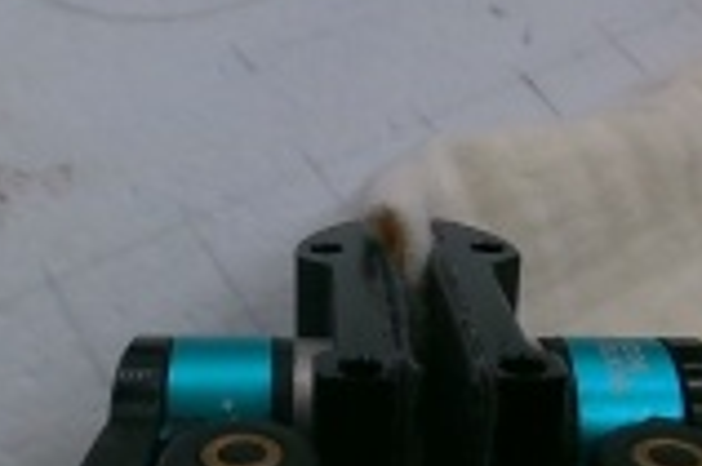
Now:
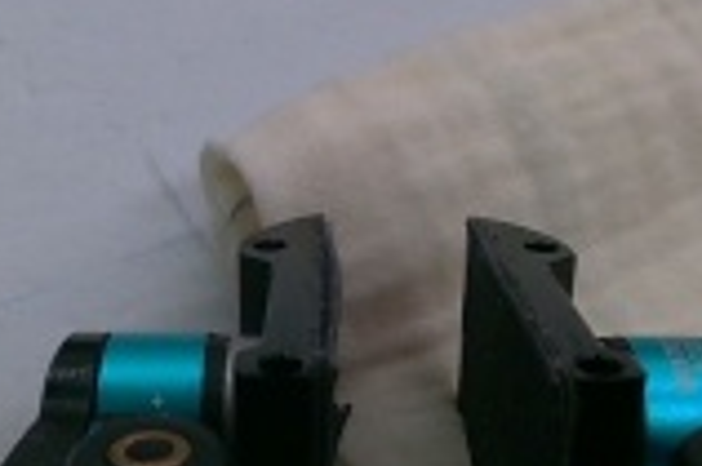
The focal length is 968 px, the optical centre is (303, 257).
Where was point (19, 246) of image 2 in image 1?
out of view
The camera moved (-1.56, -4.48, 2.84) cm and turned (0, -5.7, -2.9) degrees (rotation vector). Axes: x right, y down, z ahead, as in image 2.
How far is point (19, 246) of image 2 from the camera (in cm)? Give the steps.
Same point in image 1: out of view, so can't triangulate
Depth ≈ 12.4 cm
